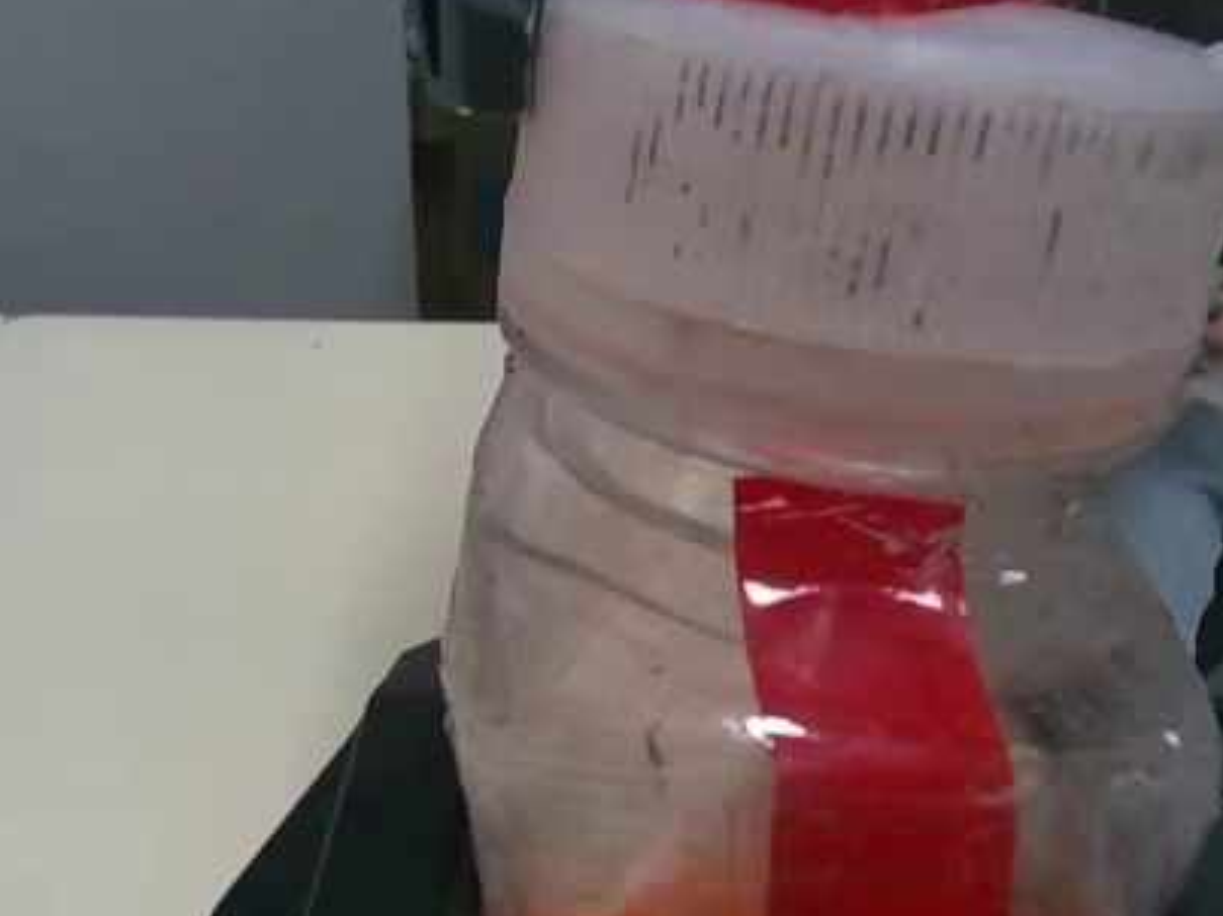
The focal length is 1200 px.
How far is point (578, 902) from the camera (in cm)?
6.1
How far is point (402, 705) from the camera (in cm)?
7.3
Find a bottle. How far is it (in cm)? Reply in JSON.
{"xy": [839, 747], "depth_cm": 5.6}
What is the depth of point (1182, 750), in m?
0.06
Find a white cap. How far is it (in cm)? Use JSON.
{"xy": [890, 253], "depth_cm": 5.5}
